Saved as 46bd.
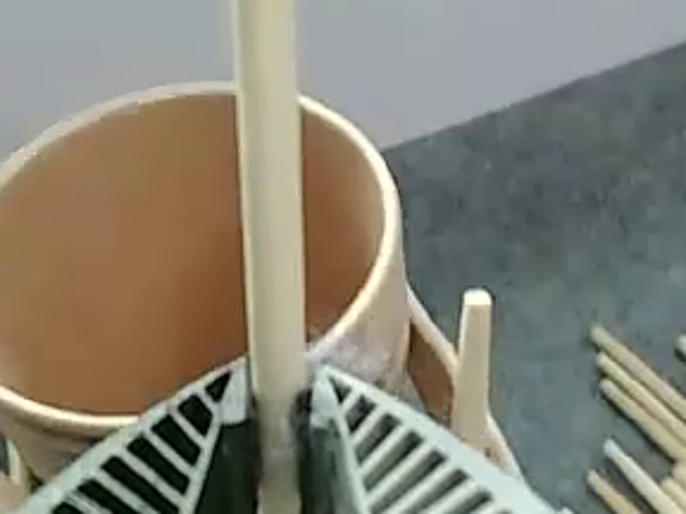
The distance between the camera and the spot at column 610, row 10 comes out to 47.1 cm.
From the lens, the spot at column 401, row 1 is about 43.9 cm away.
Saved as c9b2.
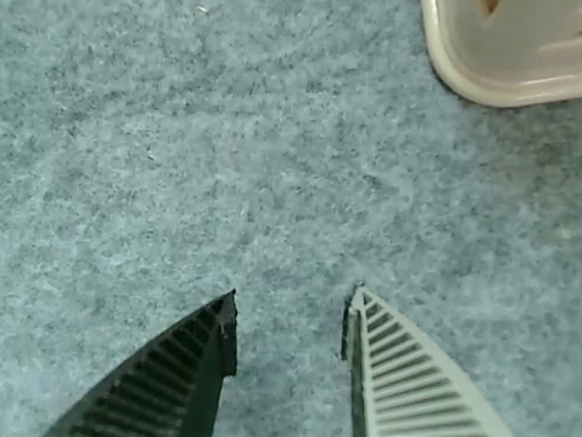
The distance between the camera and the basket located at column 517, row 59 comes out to 11.4 cm.
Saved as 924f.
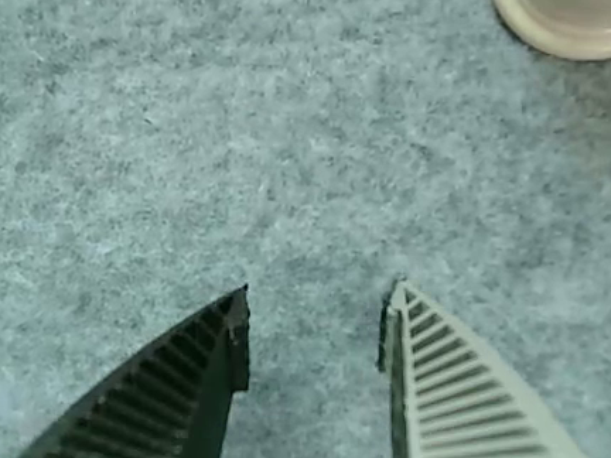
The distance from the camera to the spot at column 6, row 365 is 13.4 cm.
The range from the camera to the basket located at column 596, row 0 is 11.1 cm.
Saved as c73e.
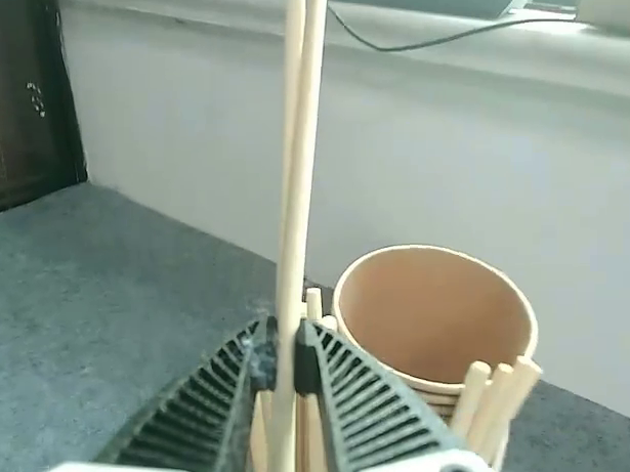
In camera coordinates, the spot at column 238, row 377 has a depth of 10.1 cm.
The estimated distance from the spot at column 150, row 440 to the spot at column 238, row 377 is 2.3 cm.
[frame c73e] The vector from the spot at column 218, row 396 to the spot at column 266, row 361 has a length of 2.1 cm.
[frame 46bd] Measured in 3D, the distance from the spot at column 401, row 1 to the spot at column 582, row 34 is 9.0 cm.
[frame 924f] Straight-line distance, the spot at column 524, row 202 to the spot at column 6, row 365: 11.0 cm.
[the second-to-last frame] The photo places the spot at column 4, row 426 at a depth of 13.3 cm.
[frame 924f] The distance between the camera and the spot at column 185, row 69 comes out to 13.2 cm.
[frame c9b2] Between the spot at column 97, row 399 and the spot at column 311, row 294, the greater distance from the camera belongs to the spot at column 311, row 294.
